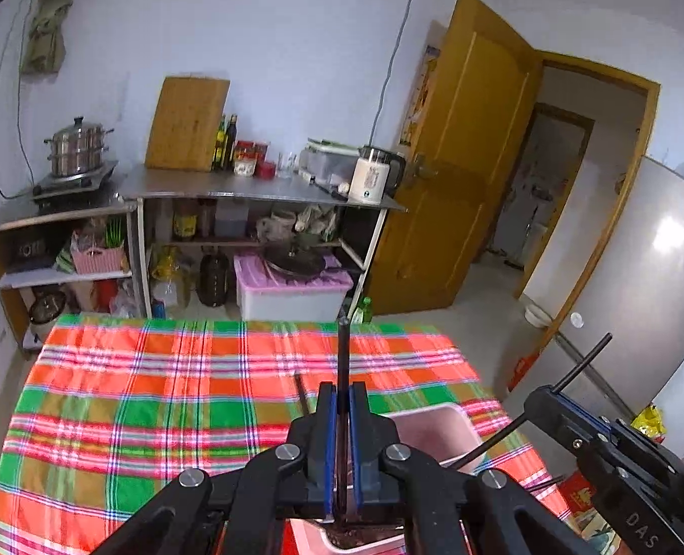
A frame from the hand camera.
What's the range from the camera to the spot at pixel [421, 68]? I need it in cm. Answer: It's about 146.6 centimeters away.
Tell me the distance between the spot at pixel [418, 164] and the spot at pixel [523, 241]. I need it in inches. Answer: The distance is about 116.5 inches.
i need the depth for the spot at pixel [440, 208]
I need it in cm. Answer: It's 163.6 centimeters away.
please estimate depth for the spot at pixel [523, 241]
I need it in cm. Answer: Close to 357.9 centimeters.
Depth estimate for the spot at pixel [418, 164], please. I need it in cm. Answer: The spot at pixel [418, 164] sits about 141.4 centimeters away.
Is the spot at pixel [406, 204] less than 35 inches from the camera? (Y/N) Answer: N.
